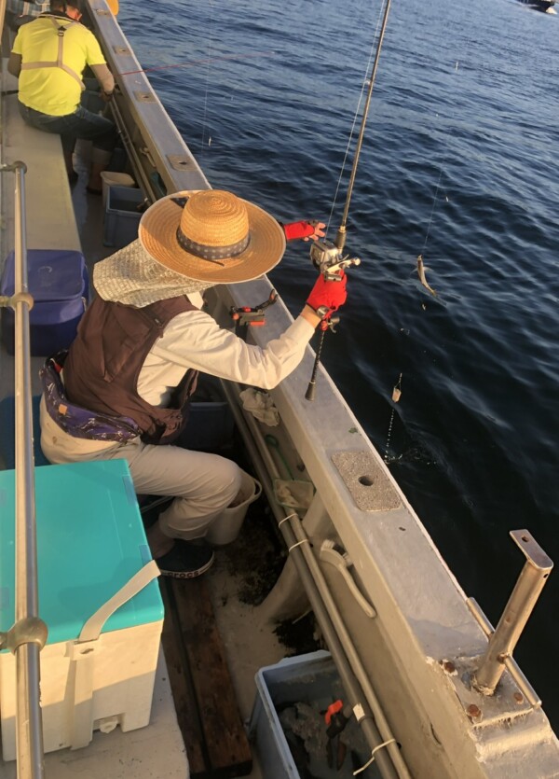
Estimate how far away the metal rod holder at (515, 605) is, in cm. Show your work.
Edges: (527, 530), (486, 695)
Physical size ≈ 39.9 cm
Size in pixels = √((527 − 486)² + (695 − 530)²) = 170 px
Focal length ≈ 630 px
Depth = focal length × physical size / size in pixels = 630 × 39.9 / 170 = 147.9 cm
